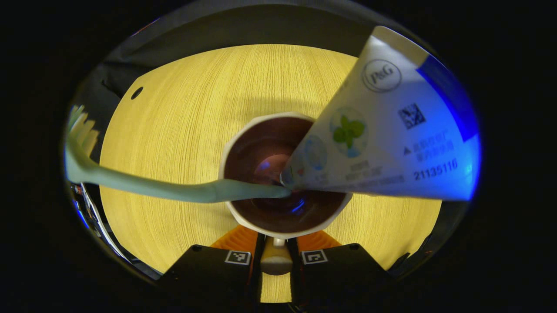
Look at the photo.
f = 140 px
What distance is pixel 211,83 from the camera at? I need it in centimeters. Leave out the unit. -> 21.7
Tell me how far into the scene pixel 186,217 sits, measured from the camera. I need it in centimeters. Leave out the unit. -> 17.7
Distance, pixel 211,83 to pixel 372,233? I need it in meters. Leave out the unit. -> 0.461
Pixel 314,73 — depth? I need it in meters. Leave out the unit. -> 0.226
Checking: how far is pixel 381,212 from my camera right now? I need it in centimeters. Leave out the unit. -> 18.6
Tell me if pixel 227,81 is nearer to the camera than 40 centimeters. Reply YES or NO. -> YES
